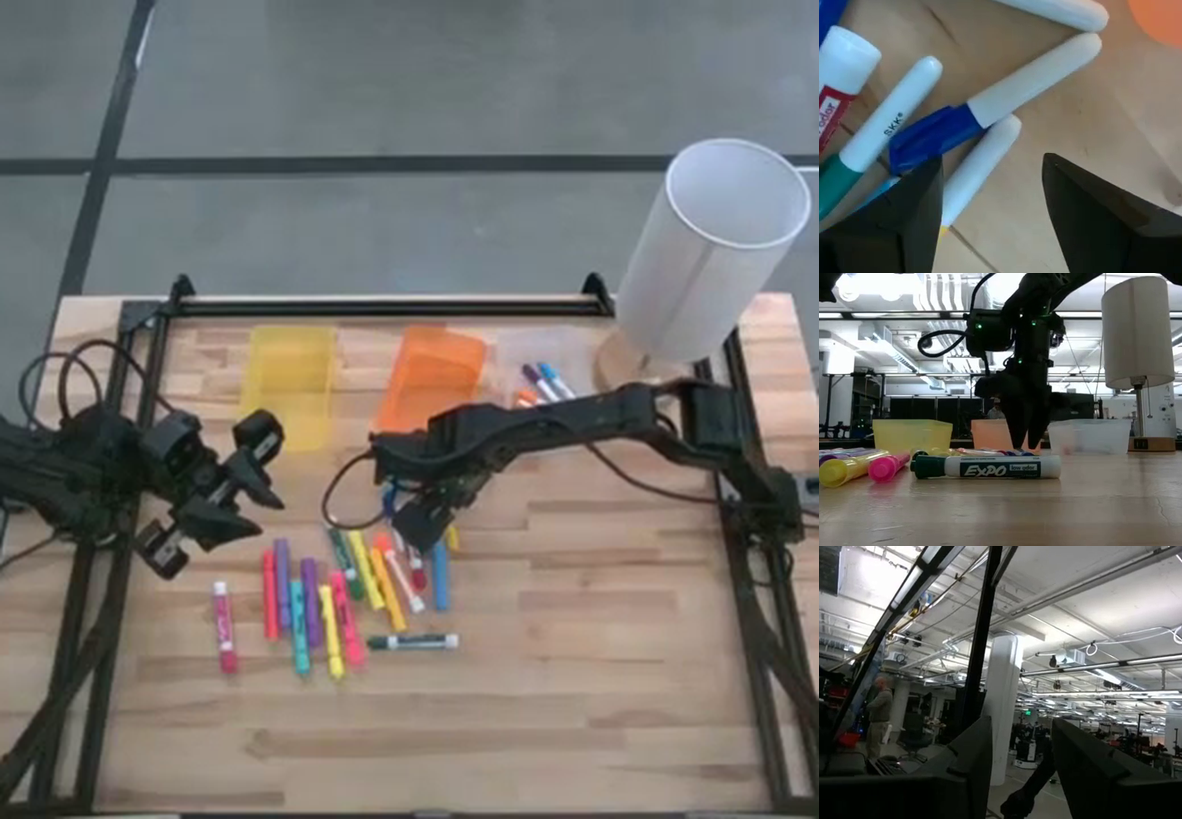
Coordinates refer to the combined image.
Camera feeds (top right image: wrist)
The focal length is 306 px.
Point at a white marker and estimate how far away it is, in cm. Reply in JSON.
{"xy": [976, 172], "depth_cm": 12.0}
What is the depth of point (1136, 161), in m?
0.124
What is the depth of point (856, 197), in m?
0.128
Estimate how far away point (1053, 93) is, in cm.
11.7
